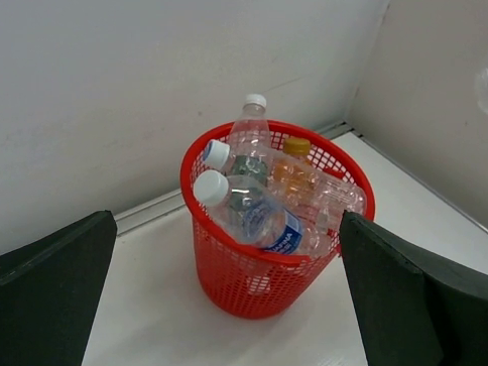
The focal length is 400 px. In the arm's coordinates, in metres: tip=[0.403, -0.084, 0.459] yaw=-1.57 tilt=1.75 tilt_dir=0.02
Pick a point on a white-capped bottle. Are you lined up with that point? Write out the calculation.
White-capped bottle: pixel (240, 206)
Spot straight below the gripper: below the image
Offset right in the image: about 0.028 m
Offset up in the image: about 0.173 m
Image right, in the arm's axes = (cos(yaw), sin(yaw)) = (cos(-1.57), sin(-1.57)) = (0.001, -1.000)
Image up, in the arm's axes = (-sin(yaw), cos(yaw)) = (1.000, 0.001)
Move = offset right * image right + offset up * image up = 0.028 * (0.001, -1.000) + 0.173 * (1.000, 0.001) = (0.173, -0.028) m
Goal = tip + move = (0.403, -0.084) + (0.173, -0.028) = (0.576, -0.112) m
Length of the move = sqrt(0.173^2 + (-0.028)^2) = 0.175 m
Lined up (within 0.02 m)? 0.175 >= 0.02, so no
